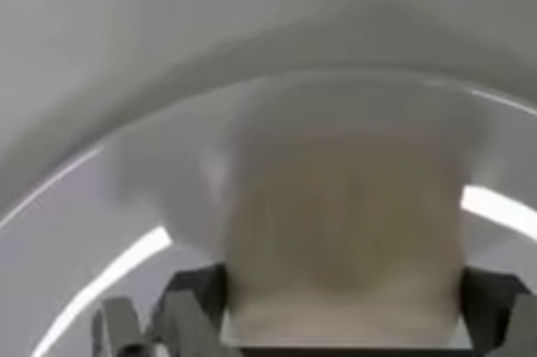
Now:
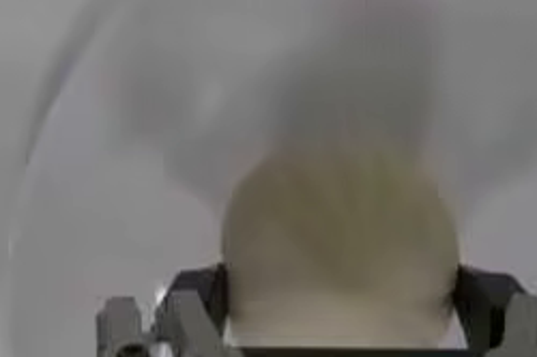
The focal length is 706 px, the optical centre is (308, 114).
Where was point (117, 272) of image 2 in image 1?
out of view
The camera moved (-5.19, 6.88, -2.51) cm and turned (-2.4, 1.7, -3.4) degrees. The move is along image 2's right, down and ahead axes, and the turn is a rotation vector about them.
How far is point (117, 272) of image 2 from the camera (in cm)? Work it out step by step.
In image 1: out of view, so can't triangulate
Estimated depth ~ 25.4 cm
